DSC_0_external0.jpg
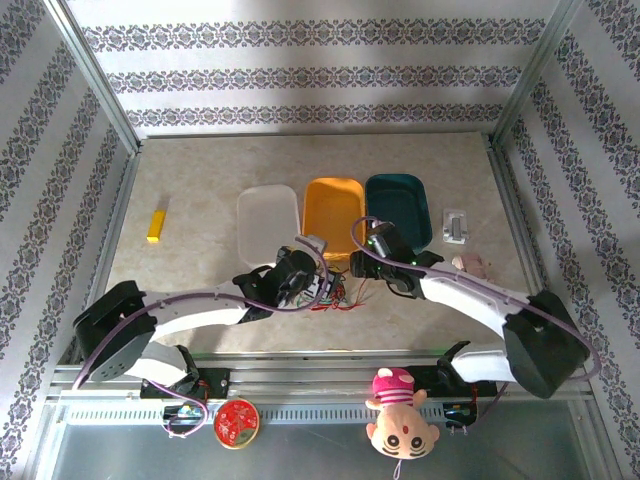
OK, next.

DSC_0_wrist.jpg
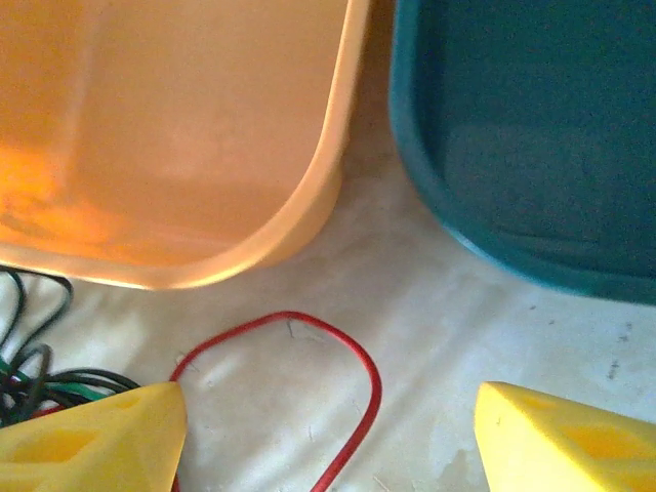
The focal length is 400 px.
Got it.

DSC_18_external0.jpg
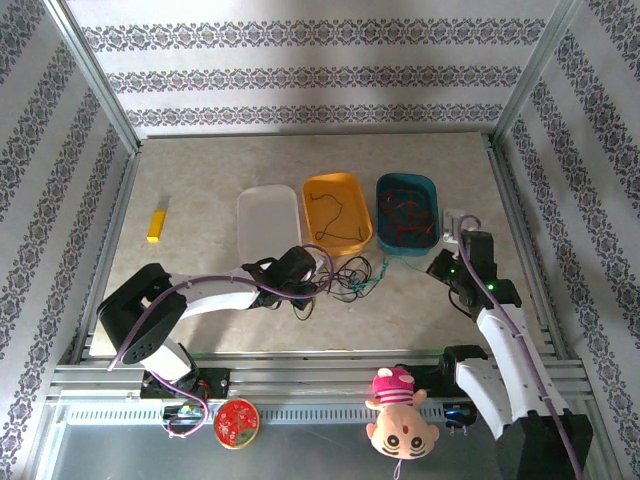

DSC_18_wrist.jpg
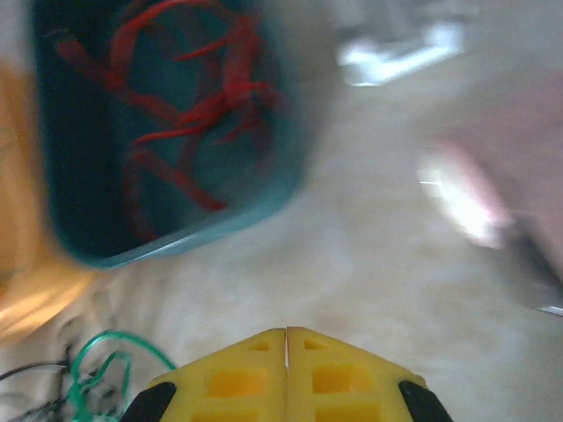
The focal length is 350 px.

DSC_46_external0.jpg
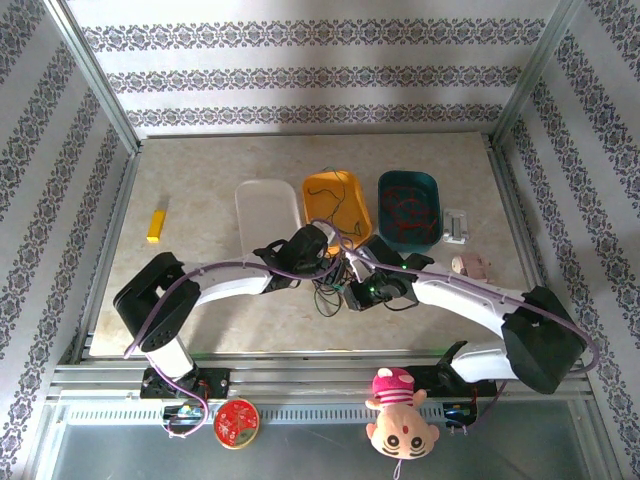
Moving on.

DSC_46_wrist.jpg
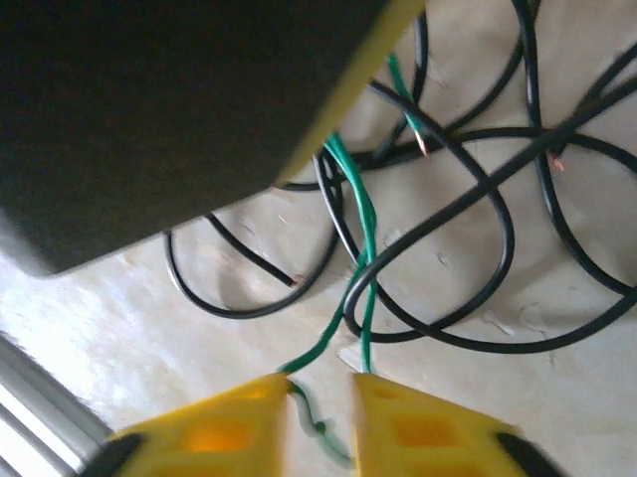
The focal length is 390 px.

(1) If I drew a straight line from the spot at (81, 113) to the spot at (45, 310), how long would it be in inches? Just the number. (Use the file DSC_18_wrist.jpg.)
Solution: 6
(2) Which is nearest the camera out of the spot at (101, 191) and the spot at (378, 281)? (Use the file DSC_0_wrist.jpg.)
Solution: spot at (378, 281)
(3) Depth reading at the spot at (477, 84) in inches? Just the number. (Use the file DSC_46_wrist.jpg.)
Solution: 4
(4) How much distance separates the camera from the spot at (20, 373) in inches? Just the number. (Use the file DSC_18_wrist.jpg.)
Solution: 11
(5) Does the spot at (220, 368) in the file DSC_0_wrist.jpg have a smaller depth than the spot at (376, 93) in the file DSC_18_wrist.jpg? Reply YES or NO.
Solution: YES
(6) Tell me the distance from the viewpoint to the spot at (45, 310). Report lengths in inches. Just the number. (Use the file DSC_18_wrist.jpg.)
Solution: 10
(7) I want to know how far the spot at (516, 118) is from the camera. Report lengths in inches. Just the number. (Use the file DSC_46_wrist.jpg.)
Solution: 4
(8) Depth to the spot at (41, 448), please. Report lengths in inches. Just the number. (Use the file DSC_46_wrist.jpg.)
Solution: 8
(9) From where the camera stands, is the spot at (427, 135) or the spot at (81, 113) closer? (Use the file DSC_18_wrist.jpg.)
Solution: spot at (427, 135)
